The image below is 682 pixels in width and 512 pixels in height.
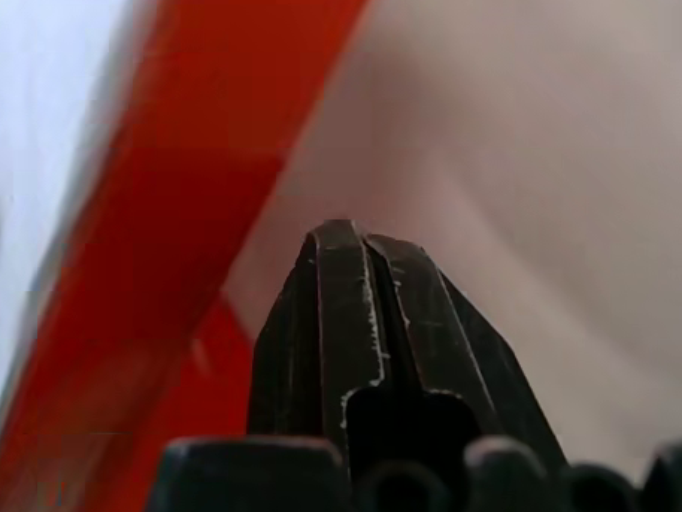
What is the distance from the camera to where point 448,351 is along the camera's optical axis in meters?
0.069

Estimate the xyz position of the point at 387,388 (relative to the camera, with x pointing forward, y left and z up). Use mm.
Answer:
(64, -5, -14)

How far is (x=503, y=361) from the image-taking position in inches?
2.79

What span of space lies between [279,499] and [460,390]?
0.076 feet

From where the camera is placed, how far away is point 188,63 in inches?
3.45

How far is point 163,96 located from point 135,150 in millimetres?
11

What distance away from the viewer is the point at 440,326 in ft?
0.236

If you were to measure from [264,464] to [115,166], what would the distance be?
0.194ft

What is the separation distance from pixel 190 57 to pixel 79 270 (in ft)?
0.143

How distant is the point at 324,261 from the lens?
0.283 ft

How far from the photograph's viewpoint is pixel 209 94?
0.305 feet

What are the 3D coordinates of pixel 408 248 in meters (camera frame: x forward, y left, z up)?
(0.090, -0.010, 0.001)

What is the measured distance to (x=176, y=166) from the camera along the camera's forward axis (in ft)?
0.323

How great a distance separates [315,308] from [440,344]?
17 millimetres

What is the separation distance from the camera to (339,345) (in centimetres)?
6.6

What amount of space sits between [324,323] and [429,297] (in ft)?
0.049

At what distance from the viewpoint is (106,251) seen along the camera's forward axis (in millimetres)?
103

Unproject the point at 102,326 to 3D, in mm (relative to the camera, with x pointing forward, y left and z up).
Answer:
(112, 46, -13)
